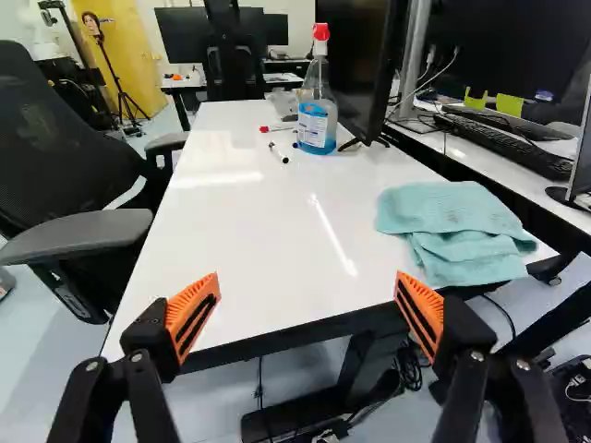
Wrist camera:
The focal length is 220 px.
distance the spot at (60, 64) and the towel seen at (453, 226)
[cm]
~403 cm
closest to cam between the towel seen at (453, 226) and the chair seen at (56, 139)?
the towel
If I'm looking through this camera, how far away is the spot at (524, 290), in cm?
~122 cm
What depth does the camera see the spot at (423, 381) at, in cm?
~86 cm
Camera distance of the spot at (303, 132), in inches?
~23 in
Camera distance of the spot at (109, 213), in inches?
~15 in
